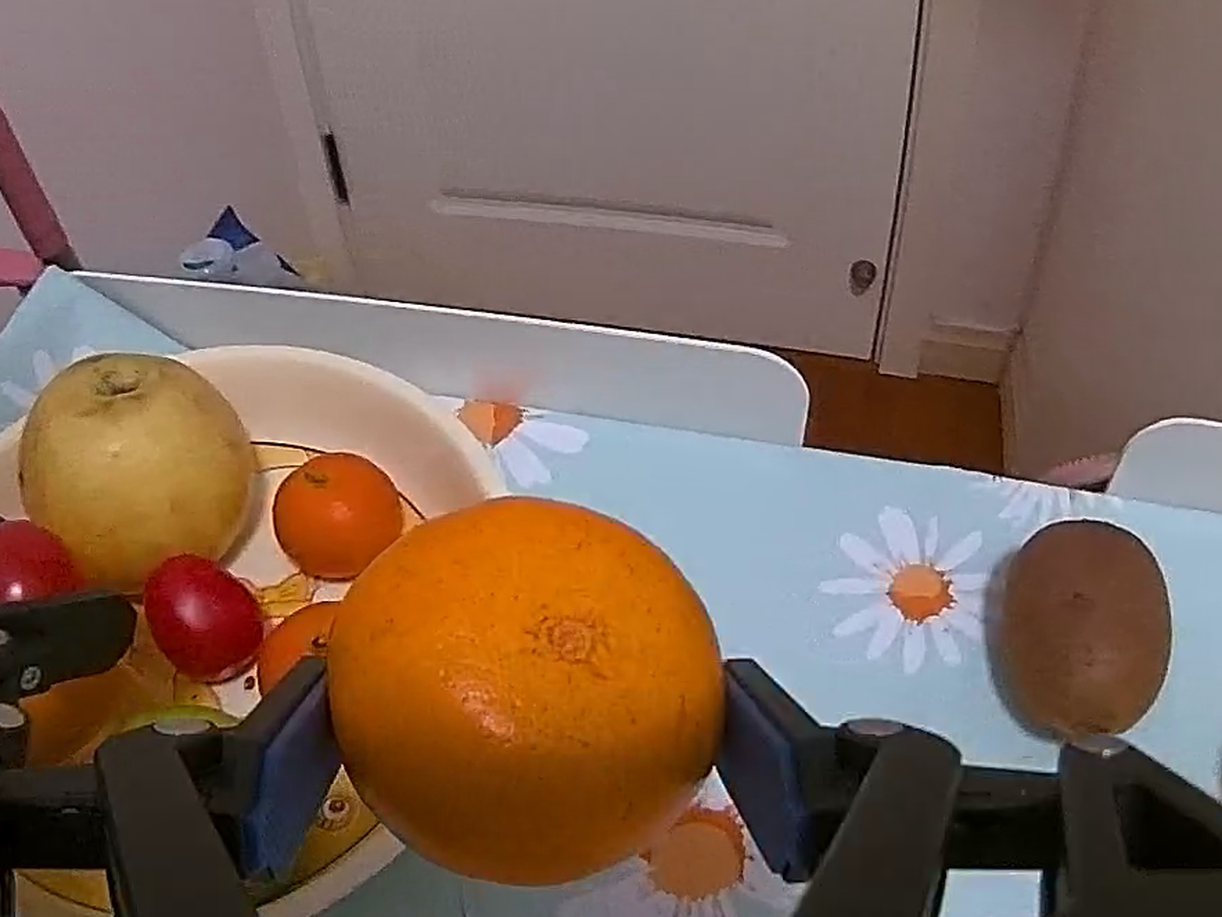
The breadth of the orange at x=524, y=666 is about 4.9 cm.
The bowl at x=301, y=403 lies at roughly 32.8 cm from the camera.
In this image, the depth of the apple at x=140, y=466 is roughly 26.9 cm.
